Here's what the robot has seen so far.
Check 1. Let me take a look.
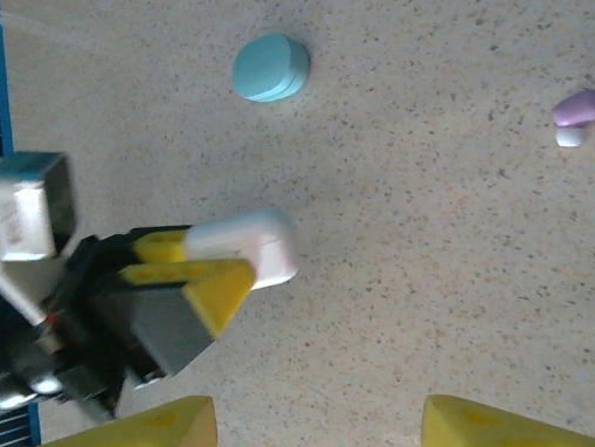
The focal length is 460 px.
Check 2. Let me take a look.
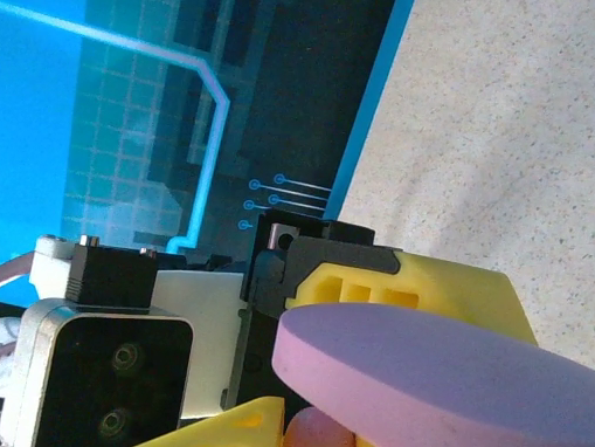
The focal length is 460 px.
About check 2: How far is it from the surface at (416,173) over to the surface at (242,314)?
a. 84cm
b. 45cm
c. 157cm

b

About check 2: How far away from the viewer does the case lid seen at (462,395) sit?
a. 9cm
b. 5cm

b

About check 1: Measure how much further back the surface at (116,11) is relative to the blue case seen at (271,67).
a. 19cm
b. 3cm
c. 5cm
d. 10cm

a

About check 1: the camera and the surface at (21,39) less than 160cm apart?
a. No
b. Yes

b

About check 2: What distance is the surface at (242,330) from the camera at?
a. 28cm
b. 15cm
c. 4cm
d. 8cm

b

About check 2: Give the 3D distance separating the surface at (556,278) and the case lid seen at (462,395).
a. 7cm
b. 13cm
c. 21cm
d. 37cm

d

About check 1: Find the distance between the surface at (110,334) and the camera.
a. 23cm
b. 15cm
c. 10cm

a

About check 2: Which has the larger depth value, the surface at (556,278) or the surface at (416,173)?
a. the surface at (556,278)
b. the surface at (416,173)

b

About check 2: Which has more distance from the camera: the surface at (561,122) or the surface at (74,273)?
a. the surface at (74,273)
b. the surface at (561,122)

b

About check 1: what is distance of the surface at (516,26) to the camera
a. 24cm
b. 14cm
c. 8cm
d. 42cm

a

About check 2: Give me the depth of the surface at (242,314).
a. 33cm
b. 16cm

b

